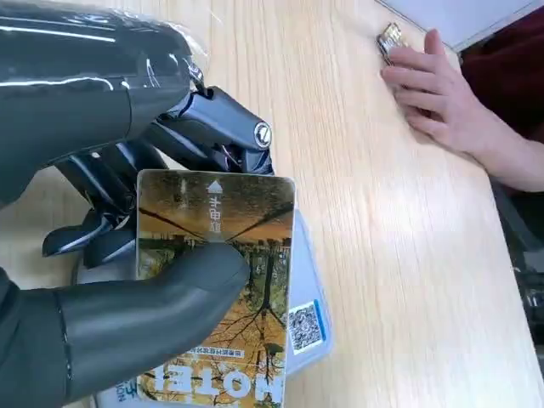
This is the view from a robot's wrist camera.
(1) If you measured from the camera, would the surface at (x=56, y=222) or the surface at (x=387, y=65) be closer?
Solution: The surface at (x=56, y=222).
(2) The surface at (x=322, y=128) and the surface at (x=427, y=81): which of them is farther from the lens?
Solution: The surface at (x=427, y=81).
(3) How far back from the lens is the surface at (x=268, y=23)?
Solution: Roughly 0.290 m.
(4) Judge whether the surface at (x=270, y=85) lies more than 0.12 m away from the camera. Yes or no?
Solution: Yes.
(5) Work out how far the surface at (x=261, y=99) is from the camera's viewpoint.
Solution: Roughly 0.262 m.
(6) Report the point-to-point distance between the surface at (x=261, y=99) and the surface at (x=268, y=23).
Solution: Roughly 0.075 m.
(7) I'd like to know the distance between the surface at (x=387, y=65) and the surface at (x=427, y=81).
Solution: Roughly 0.054 m.
